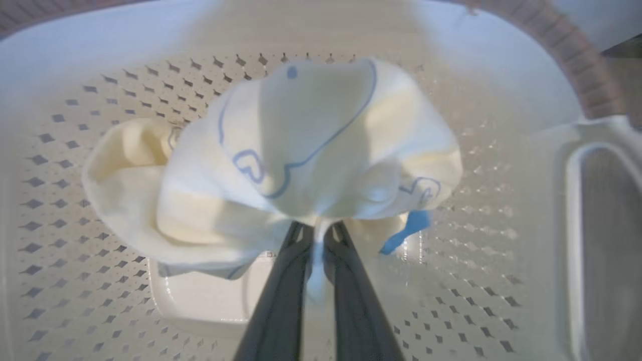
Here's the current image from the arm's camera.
Of the two, the point at (212, 345) and the point at (194, 290), the one nearest the camera is the point at (212, 345).
Given the point at (108, 25) and the point at (185, 281), the farther one from the lens is the point at (185, 281).
The depth of the point at (167, 305) is 22.1 cm.
In this image, the depth of the point at (235, 332) is roughly 21.0 cm.
From the lens, the point at (100, 327) is about 17.8 cm away.
As the crow flies, the point at (194, 290) to the point at (185, 281) is 1.1 cm.
Between the point at (212, 345) and the point at (235, 332), the distance is 2.2 cm.
